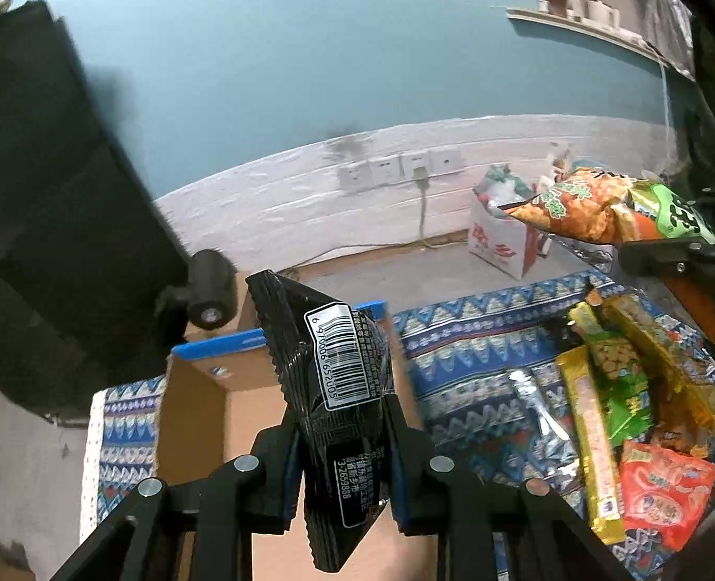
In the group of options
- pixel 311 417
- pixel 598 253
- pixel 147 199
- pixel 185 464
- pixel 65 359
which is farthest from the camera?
pixel 147 199

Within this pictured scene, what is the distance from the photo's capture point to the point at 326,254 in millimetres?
999

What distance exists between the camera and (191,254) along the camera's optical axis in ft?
2.925

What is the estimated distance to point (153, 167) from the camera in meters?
0.674

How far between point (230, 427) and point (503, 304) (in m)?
0.368

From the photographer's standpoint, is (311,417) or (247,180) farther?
(247,180)

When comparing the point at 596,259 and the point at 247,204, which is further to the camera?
the point at 247,204

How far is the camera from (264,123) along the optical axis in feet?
2.212

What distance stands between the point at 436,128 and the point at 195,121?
0.594m

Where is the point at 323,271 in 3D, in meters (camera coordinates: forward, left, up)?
(1.018, 0.106, 0.059)

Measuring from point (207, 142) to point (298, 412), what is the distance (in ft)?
2.583

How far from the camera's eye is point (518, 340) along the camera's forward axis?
1.164 ft

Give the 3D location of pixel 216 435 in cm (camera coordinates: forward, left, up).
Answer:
(31.9, 16.2, -16.5)

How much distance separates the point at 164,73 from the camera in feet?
1.678

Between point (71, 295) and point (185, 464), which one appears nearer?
point (185, 464)

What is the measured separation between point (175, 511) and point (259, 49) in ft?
2.541

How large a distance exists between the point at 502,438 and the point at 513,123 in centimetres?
82.6

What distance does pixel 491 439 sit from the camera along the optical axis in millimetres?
275

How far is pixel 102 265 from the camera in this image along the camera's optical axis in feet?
1.692

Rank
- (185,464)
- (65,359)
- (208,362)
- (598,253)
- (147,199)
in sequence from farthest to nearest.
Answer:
(147,199) → (65,359) → (208,362) → (185,464) → (598,253)

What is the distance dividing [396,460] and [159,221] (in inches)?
37.26

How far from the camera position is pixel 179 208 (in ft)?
2.555

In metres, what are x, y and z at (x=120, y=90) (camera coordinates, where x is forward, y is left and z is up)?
(0.496, 0.540, 0.493)
